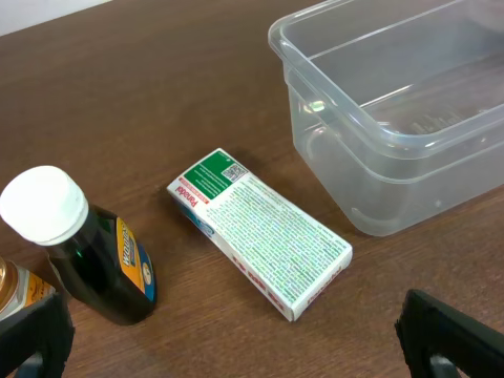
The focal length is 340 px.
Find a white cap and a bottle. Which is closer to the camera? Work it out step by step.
White cap: at (42, 198), depth ≈ 13.8 cm
Bottle: at (101, 261), depth ≈ 16.4 cm
Compare the depths: 13.8 < 16.4
Closer: white cap
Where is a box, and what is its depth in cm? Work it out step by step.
Position in the image: (287, 252)
Edge pixels: (228, 256), (285, 199)
Size in pixels = √((285 − 228)² + (256 − 199)²) = 81 px
True size ≈ 5.1 cm
Distance from the camera = focal length × true size / size in pixels = 340 × 5.1 / 81 = 21.4 cm
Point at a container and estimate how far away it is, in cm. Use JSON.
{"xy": [432, 101], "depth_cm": 29.0}
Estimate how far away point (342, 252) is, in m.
0.193
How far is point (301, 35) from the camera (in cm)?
23.5
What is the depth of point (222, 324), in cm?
20.5
